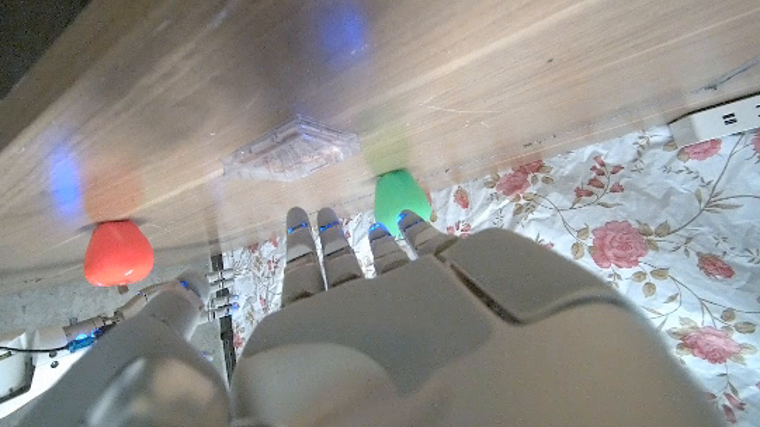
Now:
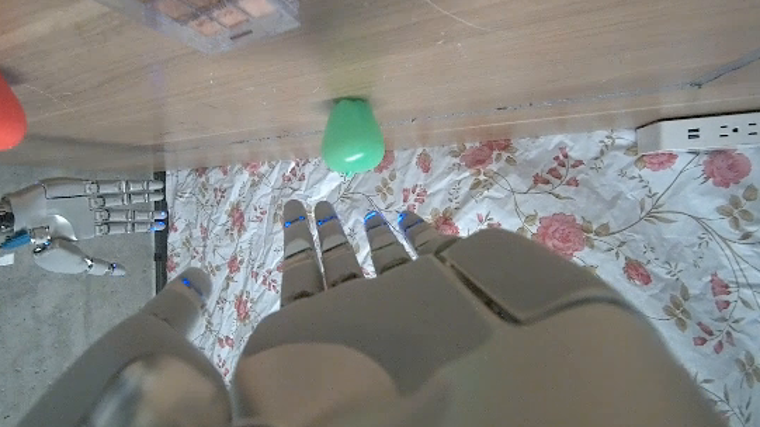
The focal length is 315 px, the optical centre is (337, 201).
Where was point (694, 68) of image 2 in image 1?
[702, 80]
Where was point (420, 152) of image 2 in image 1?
[456, 189]
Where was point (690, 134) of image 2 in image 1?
[726, 120]
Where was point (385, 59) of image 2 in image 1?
[422, 144]
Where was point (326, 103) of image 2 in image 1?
[372, 179]
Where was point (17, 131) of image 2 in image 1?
[149, 264]
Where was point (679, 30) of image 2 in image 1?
[672, 68]
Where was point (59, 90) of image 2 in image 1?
[167, 222]
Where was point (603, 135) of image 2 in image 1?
[635, 137]
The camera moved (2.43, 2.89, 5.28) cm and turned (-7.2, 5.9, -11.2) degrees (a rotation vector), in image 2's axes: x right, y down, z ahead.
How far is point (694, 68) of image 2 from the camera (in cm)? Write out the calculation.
Match in image 1: (702, 80)
Lens distortion: small, but non-square pixels can throw off triangulation
Depth ≈ 28.8 cm
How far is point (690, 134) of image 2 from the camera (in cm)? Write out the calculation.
Match in image 1: (726, 120)
Lens distortion: small
Without the rotation = (726, 120) rotated by (7.2, -5.9, 11.2) degrees = (672, 157)
Parallax in y = 157 - 134 = 23 px
Pixels from centre = 157 - 201 = -44 px
Depth = (focal length · move down - pixels from centre · move ahead) / parallax = (315 · 2.89 - (-44) · 5.28) / 23 = (910.35 - (-232.32)) / 23 = 1142.67 / 23 = 49.7 cm
